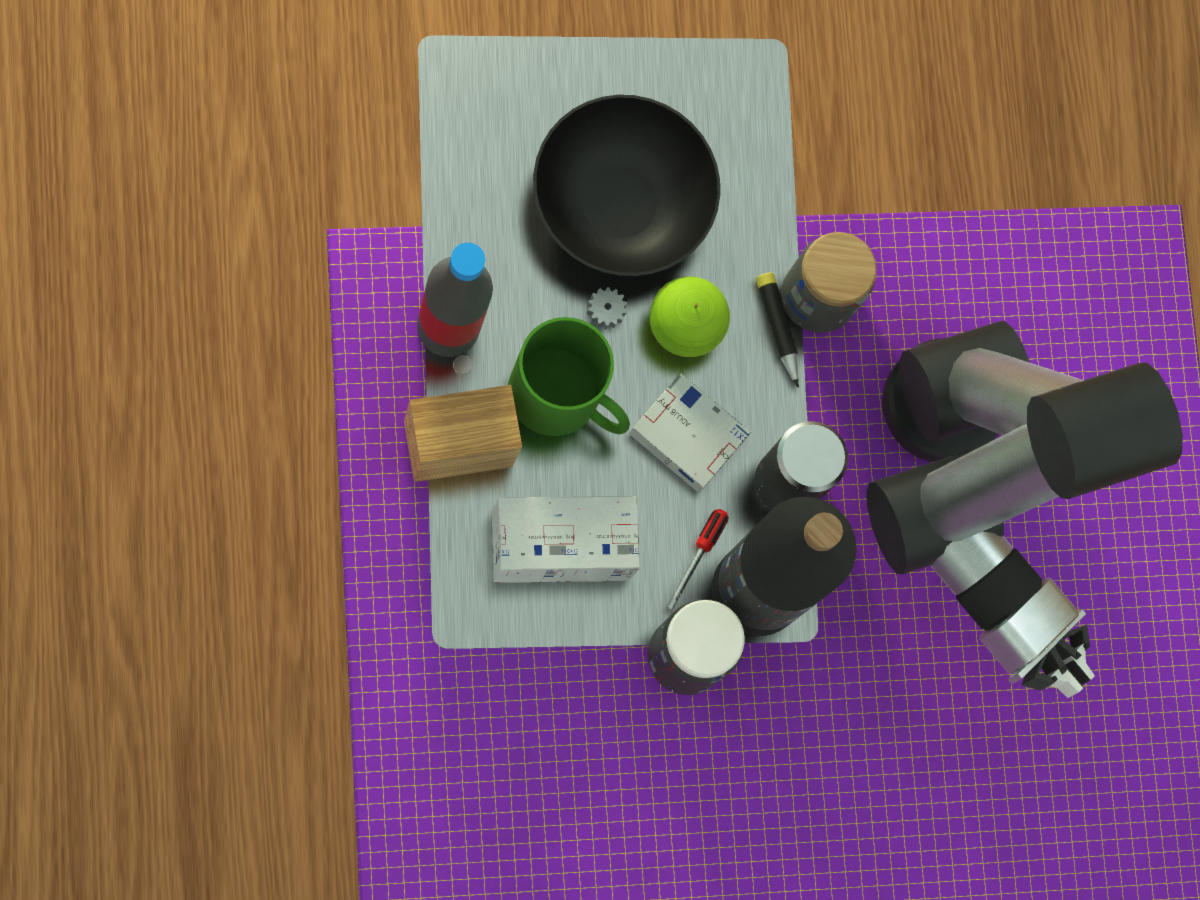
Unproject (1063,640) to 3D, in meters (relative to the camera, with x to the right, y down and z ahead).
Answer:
(0.422, 0.174, 2.529)

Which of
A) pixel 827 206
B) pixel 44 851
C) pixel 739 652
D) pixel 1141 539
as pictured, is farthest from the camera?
pixel 827 206

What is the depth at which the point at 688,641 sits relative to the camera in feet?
8.13

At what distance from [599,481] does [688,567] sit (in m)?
0.12

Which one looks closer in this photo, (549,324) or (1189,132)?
(549,324)

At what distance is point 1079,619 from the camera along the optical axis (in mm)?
2550

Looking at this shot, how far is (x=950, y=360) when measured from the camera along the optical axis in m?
2.54

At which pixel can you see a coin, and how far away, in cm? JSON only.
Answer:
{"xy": [462, 364], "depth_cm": 262.4}

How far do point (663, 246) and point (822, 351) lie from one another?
0.18 metres

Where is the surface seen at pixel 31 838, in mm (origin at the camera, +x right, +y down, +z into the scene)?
(-689, 471, 3366)

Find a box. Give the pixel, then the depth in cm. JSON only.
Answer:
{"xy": [565, 539], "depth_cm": 253.0}

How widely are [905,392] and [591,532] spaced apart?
0.33 metres

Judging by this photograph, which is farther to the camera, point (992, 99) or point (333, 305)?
point (992, 99)

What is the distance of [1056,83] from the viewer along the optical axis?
374.5 centimetres

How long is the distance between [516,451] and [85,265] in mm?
1163

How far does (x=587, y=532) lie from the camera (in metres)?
2.53

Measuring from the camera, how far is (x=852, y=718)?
2.60 m

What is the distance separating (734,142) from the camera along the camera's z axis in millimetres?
2708

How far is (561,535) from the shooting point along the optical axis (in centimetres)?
253.0
